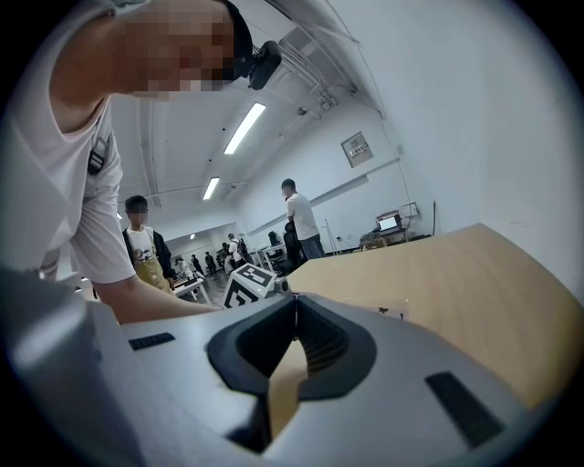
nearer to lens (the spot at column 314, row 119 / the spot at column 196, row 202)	the spot at column 314, row 119
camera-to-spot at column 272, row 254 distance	442 cm
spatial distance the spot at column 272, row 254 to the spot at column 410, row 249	416 cm
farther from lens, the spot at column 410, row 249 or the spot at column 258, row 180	the spot at column 258, row 180
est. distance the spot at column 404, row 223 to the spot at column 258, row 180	398 cm
